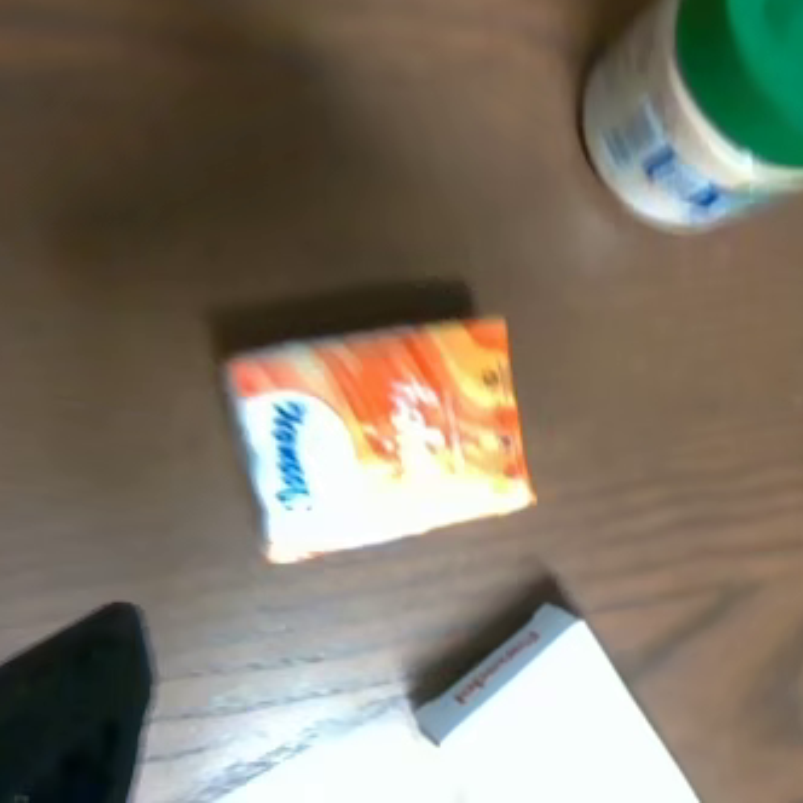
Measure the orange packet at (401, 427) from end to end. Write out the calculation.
True size ≈ 6.9 cm
Edges: (249, 461), (516, 403)
Apparent size = √((516 − 249)² + (461 − 403)²) = 273 px
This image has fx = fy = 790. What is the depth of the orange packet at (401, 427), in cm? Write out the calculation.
Distance = focal length × true size / apparent size = 790 × 6.9 / 273 = 20.0 cm
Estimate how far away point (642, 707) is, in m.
0.245
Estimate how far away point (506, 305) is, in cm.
24.3
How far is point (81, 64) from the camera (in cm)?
21.1
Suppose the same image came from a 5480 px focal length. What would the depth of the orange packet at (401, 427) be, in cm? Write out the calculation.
Distance = focal length × true size / apparent size = 5480 × 6.9 / 273 = 138.5 cm
